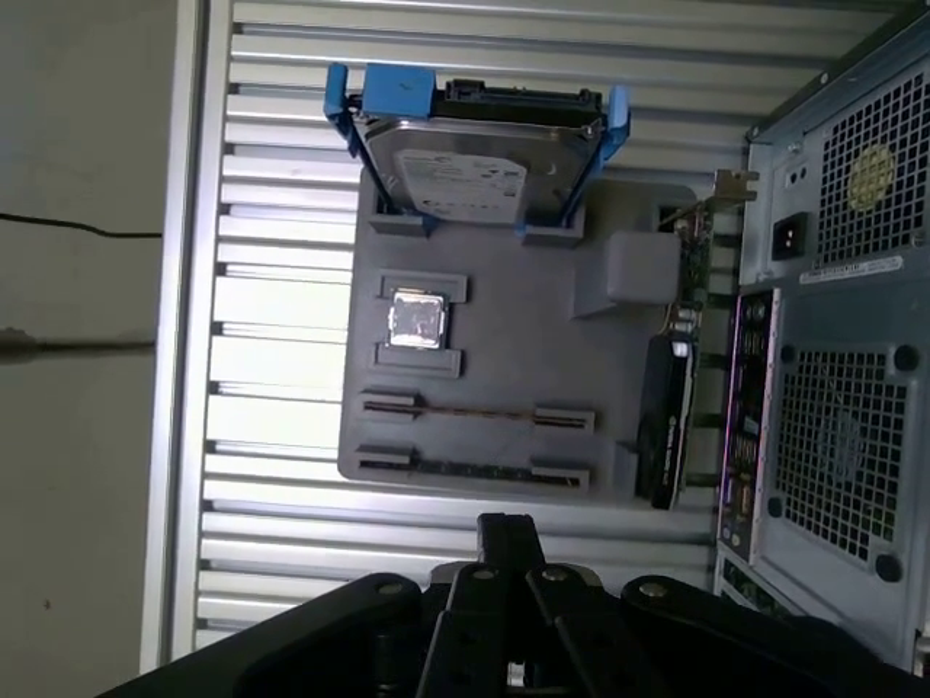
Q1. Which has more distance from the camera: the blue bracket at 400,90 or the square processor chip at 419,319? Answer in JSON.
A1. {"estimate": "square processor chip"}

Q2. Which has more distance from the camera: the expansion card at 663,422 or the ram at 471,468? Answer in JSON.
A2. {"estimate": "ram"}

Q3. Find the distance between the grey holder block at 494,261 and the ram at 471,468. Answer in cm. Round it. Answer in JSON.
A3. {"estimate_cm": 13}

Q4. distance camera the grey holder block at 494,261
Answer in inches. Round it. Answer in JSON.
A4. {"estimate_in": 14}

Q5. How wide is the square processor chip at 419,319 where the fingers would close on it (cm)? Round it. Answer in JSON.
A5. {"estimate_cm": 4}

